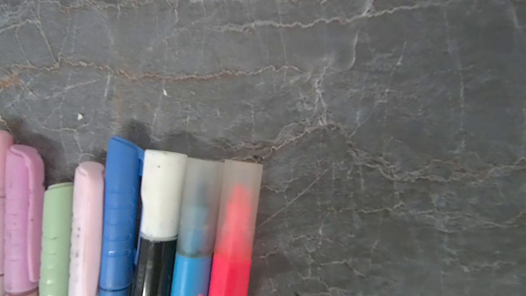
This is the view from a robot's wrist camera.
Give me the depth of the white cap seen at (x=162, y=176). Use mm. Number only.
118
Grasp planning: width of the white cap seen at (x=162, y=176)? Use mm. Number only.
16
